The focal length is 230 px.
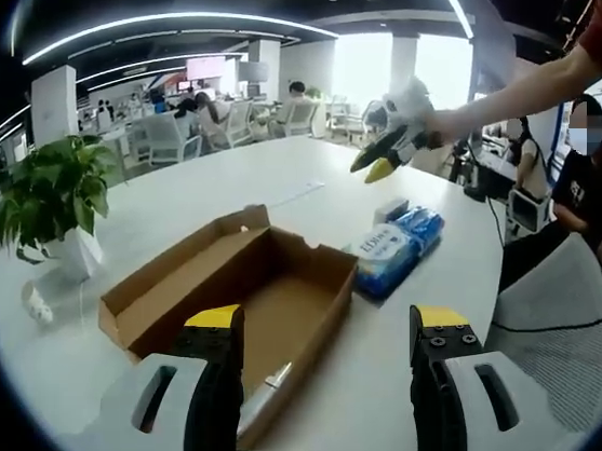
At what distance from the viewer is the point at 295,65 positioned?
202.45 inches

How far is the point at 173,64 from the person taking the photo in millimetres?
4358

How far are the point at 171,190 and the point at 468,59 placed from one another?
5274 millimetres

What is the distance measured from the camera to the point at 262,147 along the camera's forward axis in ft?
3.52

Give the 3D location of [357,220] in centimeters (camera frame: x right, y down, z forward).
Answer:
(13.7, -1.1, 54.6)

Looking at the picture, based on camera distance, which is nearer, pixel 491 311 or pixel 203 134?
pixel 491 311

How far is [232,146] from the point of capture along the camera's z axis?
259.1 centimetres

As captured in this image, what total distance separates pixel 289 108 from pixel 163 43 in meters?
4.50

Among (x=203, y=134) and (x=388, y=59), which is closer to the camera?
(x=203, y=134)

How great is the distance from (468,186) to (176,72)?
22.770 feet

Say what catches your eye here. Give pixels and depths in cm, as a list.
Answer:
- shoe box (245, 295): 34.7 cm
- wipes packs (391, 249): 35.2 cm
- tube (258, 397): 19.6 cm

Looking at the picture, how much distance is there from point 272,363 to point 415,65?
5361 millimetres

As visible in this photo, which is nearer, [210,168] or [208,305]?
[208,305]

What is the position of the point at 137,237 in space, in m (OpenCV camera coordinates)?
(-0.409, 0.038, 0.465)

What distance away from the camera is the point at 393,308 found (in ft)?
1.08

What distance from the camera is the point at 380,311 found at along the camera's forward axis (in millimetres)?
328

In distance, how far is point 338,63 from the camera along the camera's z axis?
445.6 cm

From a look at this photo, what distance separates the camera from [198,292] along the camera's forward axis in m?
0.26
